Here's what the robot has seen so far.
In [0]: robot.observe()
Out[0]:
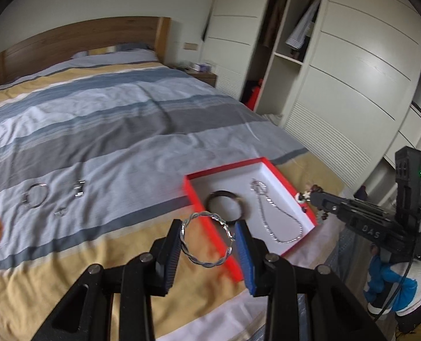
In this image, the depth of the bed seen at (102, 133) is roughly 413 millimetres.
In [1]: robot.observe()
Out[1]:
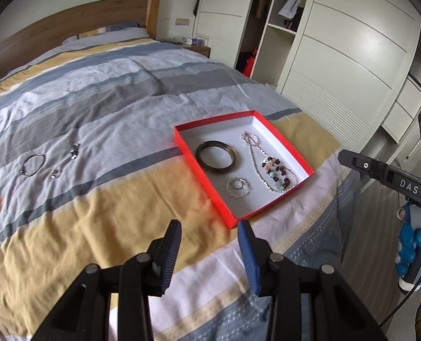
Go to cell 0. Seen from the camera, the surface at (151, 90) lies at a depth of 717 millimetres.
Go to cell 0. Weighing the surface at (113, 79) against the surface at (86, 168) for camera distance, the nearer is the surface at (86, 168).
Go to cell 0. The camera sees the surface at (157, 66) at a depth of 1140 millimetres.
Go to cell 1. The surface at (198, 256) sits 210 millimetres from the camera.
